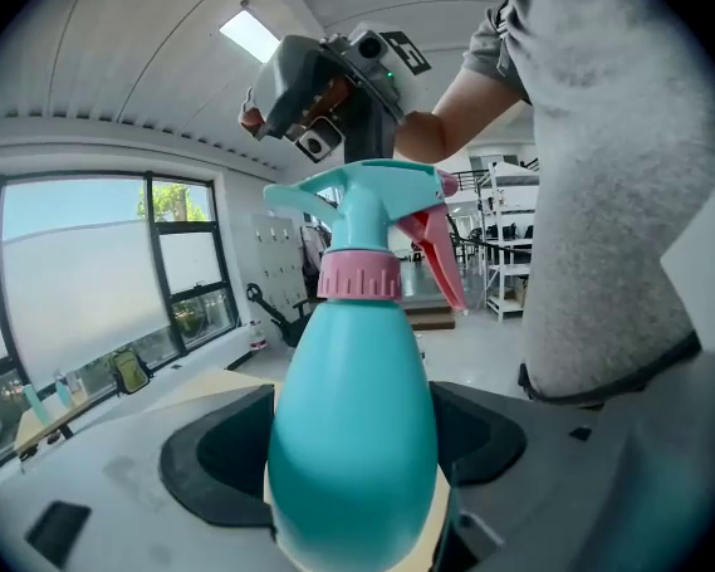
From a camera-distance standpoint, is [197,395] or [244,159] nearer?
[197,395]

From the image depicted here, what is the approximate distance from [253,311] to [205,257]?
1007 mm

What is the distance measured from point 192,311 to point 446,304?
135.91 inches

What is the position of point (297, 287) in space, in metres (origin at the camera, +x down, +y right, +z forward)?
(0.017, -0.960, 2.933)

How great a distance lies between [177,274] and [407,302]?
10.592 ft

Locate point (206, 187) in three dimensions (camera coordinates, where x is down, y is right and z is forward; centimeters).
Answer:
(-145.7, -216.2, 213.3)

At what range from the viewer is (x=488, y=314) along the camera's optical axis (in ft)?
8.062

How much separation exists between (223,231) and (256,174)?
44.90 inches

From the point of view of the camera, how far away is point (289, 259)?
2.792m

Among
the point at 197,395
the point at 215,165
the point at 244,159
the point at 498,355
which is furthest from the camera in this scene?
the point at 244,159

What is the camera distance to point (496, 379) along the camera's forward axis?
4.358 ft

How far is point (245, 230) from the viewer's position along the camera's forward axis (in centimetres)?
221.0

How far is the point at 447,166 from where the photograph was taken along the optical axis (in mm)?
6929

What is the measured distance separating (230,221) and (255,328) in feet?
5.054

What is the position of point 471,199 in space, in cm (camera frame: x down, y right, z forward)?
(-356.9, 468.5, 683.9)

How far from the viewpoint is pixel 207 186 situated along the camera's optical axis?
2135 mm

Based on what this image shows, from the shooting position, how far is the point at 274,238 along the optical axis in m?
2.512

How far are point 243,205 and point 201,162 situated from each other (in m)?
0.855

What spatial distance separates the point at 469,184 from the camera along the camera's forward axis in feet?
23.394

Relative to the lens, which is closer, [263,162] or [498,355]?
[498,355]

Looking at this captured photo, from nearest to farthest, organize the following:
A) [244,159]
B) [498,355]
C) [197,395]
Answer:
[197,395] → [498,355] → [244,159]

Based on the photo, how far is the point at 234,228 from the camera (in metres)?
2.319

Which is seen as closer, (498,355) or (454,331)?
(498,355)
